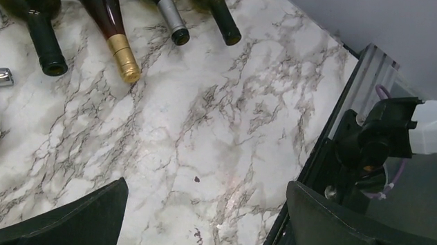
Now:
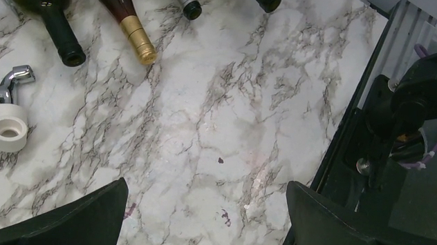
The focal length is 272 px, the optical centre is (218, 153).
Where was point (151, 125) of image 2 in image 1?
[130, 139]
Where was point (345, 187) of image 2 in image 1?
hidden
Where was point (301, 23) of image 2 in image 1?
[281, 54]
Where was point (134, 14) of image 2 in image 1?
[122, 32]
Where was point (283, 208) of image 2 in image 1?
[254, 230]
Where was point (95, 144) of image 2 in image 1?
[70, 154]
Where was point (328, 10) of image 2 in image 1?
[306, 45]
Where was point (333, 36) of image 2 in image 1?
[310, 70]
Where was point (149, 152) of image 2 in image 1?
[126, 166]
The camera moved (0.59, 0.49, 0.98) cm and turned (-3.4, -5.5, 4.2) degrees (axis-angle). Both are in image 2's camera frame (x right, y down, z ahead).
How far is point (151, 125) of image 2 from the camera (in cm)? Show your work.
Same point in image 1: (130, 139)
Lens distortion: small
Without the rotation = (130, 139) rotated by (3.4, 5.5, -4.2) degrees = (156, 129)
Shift in x = 156 - 151 = 5 px, too small to triangulate
Depth by eye: about 39.4 cm
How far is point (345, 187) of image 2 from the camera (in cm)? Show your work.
Same point in image 1: hidden, so can't triangulate
Depth by eye: about 43.3 cm
